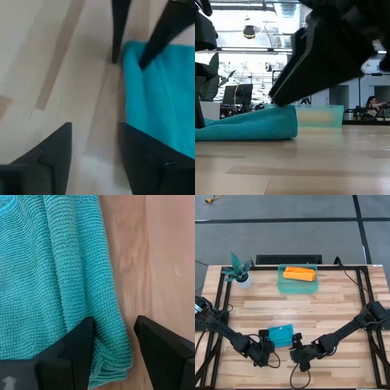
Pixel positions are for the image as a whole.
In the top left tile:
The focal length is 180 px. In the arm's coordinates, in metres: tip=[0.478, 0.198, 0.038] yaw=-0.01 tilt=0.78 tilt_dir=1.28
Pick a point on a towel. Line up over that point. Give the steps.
Towel: pixel (175, 102)
Spot straight below the gripper: (73, 140)
Error right in the image ≈ 0.115 m
Error up in the image ≈ 0.044 m
Image right, in the arm's axes = (cos(yaw), sin(yaw)) = (cos(-0.01), sin(-0.01)) = (1.000, -0.010)
Image up, in the arm's axes = (-sin(yaw), cos(yaw)) = (0.010, 1.000)
Move = error right × image right + error up × image up = 0.115 × (1.000, -0.010) + 0.044 × (0.010, 1.000) = (0.115, 0.043) m
Goal = tip + move = (0.478, 0.198) + (0.115, 0.043) = (0.593, 0.241) m
Distance to move = √(0.115² + 0.043²) = 0.123 m
Lined up before the move (within 0.02 m)? 0.123 ≥ 0.02, so no
